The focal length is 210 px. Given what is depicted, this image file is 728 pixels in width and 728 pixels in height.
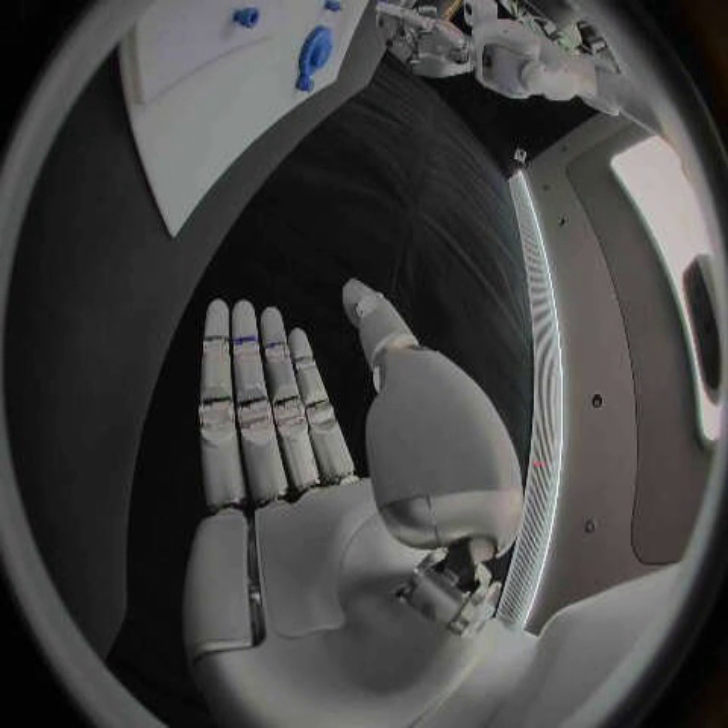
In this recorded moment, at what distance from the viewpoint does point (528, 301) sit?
1853mm

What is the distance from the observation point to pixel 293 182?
70.8cm

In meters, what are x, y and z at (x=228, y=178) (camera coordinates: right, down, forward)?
(-0.164, -0.187, 0.189)

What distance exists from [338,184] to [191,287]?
84.9 centimetres

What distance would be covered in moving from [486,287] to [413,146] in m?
1.034

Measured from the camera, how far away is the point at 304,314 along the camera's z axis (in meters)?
0.659

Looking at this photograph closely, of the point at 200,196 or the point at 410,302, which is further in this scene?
the point at 410,302

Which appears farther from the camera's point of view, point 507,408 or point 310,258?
point 507,408

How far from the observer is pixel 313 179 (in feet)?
2.473

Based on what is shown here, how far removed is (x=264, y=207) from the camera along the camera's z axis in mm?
639

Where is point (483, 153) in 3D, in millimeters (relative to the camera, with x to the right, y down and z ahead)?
(1918, -2576, 2179)

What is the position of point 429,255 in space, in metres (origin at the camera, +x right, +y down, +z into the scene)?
(0.398, -0.478, 1.042)

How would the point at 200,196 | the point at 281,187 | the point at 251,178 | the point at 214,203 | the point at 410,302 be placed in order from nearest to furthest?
1. the point at 200,196
2. the point at 214,203
3. the point at 251,178
4. the point at 281,187
5. the point at 410,302

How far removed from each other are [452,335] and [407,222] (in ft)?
1.801

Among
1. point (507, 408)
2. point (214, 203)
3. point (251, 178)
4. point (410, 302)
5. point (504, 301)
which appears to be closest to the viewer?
point (214, 203)

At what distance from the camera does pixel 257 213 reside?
24.54 inches

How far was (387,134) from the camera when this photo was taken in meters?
1.081

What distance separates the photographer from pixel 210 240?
0.701 ft

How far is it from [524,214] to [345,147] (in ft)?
9.306

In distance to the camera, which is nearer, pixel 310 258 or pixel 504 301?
pixel 310 258

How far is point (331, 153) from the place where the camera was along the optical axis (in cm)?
82.5

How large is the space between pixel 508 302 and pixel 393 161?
1370mm

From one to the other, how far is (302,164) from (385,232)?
0.468 m
